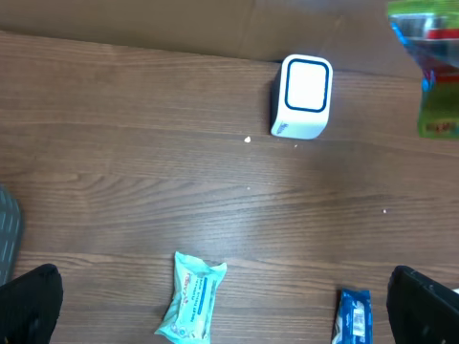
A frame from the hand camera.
How far is it from the fingertips to the packet at (452,32)?
a. 0.20 metres
b. 0.46 metres
c. 0.30 metres

c

What is the forward (approach-axis) distance from the jaw tips to the pale green wipes pack at (185,328)?
a. 0.12 metres
b. 0.21 metres

b

Is the pale green wipes pack at (185,328) to the gripper's left or to its right?
a. right
b. left

b

